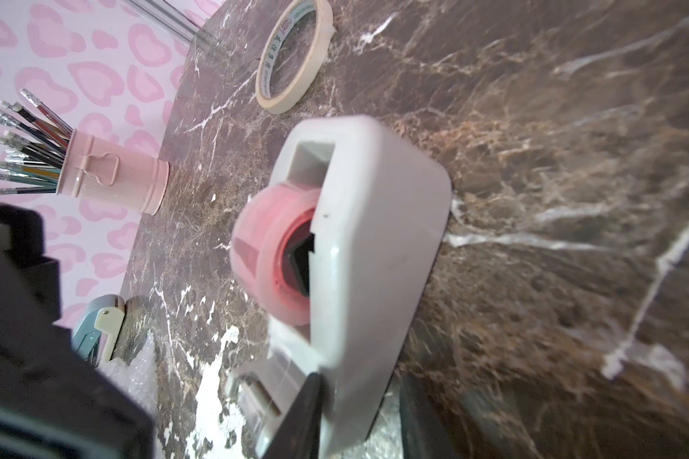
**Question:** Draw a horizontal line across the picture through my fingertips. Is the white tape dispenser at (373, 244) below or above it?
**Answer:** Above.

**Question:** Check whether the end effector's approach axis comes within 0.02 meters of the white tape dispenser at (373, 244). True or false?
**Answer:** False.

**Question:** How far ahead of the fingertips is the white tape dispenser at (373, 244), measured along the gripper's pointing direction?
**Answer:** About 0.009 meters.

